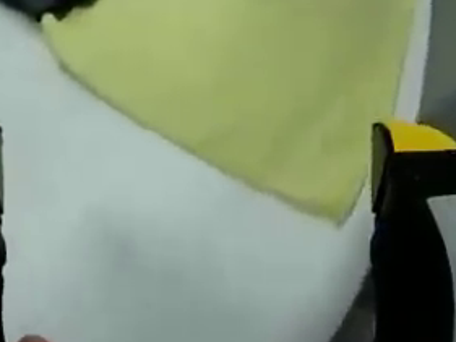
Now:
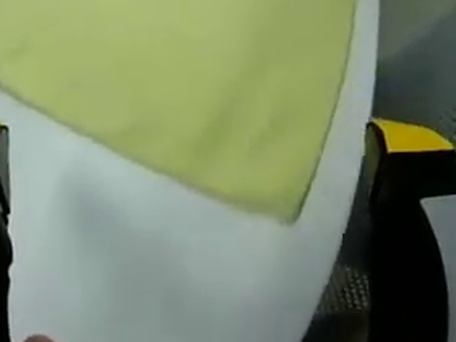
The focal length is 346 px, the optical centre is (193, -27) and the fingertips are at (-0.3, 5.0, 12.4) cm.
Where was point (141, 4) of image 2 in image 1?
[226, 32]
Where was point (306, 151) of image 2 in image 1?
[358, 162]
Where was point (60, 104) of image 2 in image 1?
[146, 111]
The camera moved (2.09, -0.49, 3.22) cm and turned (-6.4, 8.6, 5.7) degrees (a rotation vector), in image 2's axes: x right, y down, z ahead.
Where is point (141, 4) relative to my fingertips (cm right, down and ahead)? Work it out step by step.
In image 1: (226, 32)
Lens distortion: small
Corrected for the turn = (226, 32) rotated by (6.4, -8.6, -5.7) degrees = (178, -8)
Disparity in x = 178 - 141 = 37 px
Pixels from centre = 178 - 193 = -15 px
Depth = (focal length · move right - pixels from centre · move ahead) / disparity = (346 · 2.09 - (-15) · 3.22) / 37 = (723.14 - (-48.3)) / 37 = 771.44 / 37 = 20.8 cm
Right of the camera = (x - centre x) · depth / focal length = (141 - 193) · 20.8 / 346 = -3.1 cm
Down from the camera = (y - centre y) · depth / focal length = (4 - (-27)) · 20.8 / 346 = 1.9 cm
Offset = (right, down, depth) - fingertips = (-3.1, 1.9, 20.8) - (-0.3, 5.0, 12.4) = (-2.8, -3.1, 8.4) cm
Would closing now pinch that exact spot? no
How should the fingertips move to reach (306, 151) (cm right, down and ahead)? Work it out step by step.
In image 1: (358, 162)
Lens distortion: too large to triangulate
Estimated depth ≈ 14.3 cm
Right of the camera ≈ 5.4 cm
Down from the camera ≈ 8.5 cm
Offset = (right, down, depth) - fingertips = (5.4, 8.5, 14.3) - (-0.3, 5.0, 12.4) = (5.7, 3.5, 1.9) cm
Would closing now pinch that exact spot? no
